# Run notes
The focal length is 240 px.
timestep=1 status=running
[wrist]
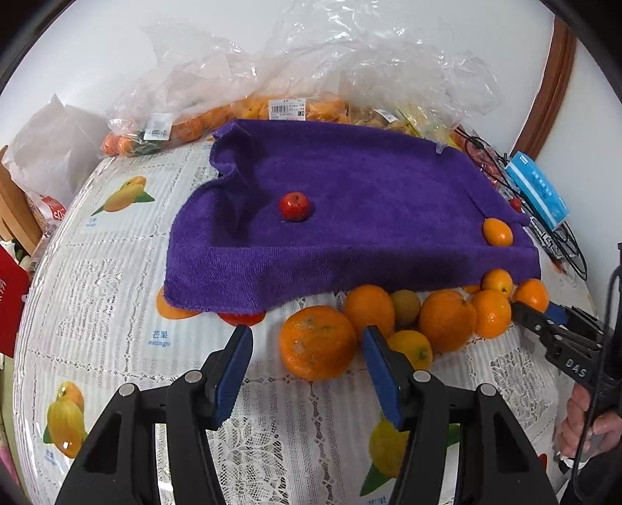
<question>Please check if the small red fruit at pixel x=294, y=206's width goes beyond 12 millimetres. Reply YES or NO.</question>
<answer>YES</answer>
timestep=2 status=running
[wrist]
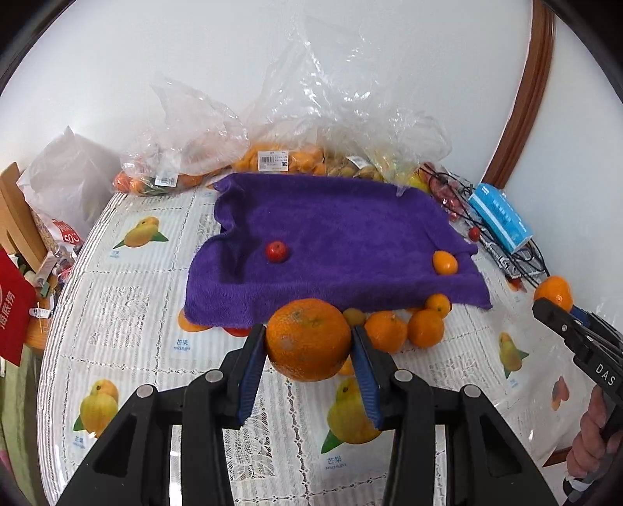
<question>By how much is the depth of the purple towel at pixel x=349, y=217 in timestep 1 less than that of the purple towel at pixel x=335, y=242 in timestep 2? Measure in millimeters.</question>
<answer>104 millimetres</answer>
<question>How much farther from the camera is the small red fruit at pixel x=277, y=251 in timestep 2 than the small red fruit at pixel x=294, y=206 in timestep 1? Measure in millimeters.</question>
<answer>78 millimetres</answer>
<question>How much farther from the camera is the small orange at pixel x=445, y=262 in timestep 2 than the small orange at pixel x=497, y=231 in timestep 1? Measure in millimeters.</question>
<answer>87 millimetres</answer>
